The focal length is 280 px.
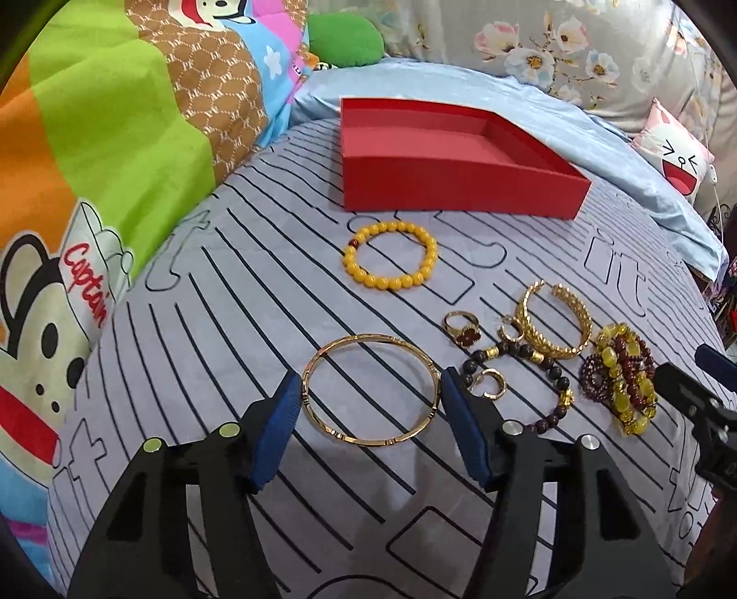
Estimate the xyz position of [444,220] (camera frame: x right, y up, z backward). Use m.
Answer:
(0.062, 0.064, -0.216)

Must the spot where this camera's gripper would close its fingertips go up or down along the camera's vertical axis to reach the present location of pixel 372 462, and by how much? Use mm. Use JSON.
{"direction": "down", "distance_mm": 37}

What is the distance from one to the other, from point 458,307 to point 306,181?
7.27 inches

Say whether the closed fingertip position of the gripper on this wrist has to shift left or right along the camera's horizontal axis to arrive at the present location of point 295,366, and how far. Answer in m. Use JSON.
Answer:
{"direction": "left", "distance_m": 0.037}

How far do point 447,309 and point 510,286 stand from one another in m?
0.053

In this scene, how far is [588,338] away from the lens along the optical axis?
0.141m

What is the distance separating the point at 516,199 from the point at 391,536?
0.833ft

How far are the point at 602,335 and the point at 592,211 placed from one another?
0.212 meters

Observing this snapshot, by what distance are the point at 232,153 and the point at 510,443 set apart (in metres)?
0.354

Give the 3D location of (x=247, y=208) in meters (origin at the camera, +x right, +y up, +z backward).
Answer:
(-0.105, 0.079, -0.222)

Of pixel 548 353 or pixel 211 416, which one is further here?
pixel 548 353

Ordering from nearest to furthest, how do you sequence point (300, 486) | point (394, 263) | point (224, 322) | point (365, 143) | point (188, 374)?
point (300, 486) → point (188, 374) → point (224, 322) → point (394, 263) → point (365, 143)

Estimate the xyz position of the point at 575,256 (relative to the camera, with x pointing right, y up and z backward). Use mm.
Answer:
(182, 38, -198)

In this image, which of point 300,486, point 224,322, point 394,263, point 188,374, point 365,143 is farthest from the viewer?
point 365,143

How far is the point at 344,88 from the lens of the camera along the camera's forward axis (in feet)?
1.354

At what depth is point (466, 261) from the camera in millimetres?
187

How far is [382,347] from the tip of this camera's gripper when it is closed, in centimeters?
2.0

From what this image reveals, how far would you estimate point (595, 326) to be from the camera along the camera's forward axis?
0.507 ft

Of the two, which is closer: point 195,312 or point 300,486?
point 300,486

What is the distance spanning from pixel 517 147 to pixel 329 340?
354 mm

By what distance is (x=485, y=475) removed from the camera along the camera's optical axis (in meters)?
0.060

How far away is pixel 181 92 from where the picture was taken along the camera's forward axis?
0.191m

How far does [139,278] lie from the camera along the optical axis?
0.565ft

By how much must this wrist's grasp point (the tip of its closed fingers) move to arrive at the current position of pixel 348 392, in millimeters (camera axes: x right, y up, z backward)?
(-9, -10, 0)

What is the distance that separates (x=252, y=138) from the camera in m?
0.302

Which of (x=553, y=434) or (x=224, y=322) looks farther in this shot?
(x=224, y=322)

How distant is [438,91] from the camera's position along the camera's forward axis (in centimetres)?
45.2
